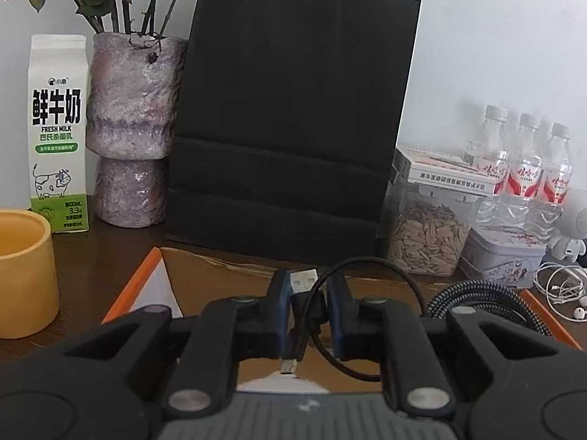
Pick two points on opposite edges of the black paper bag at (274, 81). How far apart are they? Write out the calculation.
Actual size ~ 24.8 cm
Endpoints: (185, 66), (402, 104)
Size in pixels = sqrt((402 - 185)**2 + (104 - 66)**2) = 220 px
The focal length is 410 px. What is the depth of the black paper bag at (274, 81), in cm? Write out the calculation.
Distance from the camera = focal length * actual size / size in pixels = 410 * 24.8 / 220 = 46.2 cm
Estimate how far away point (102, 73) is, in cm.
41.4
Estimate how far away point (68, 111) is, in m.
0.39
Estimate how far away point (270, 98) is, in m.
0.44
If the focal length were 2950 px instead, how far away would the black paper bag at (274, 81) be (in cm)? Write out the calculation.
Distance from the camera = focal length * actual size / size in pixels = 2950 * 24.8 / 220 = 332.5 cm
